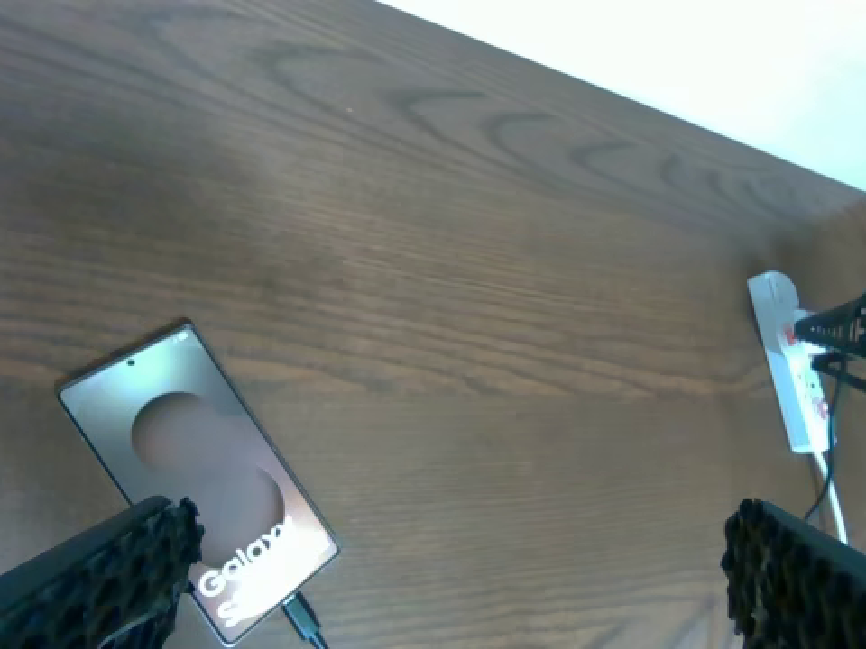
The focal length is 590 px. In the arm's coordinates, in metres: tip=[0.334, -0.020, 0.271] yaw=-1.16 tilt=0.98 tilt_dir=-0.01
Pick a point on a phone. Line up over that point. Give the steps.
Phone: at (159, 413)
Going straight down, the gripper lands at: (195, 557)
Error right in the image ≈ -0.030 m
Error up in the image ≈ 0.073 m
Image right, in the arm's axes = (cos(yaw), sin(yaw)) = (cos(-1.16), sin(-1.16)) = (0.399, -0.917)
Image up, in the arm's axes = (-sin(yaw), cos(yaw)) = (0.917, 0.399)
Move = error right × image right + error up × image up = -0.030 × (0.399, -0.917) + 0.073 × (0.917, 0.399) = (0.055, 0.057) m
Target = tip + move = (0.334, -0.020) + (0.055, 0.057) = (0.389, 0.037) m
Distance to move = √(0.055² + 0.057²) = 0.079 m
Lined up before moving (within 0.02 m)? 0.079 ≥ 0.02, so no
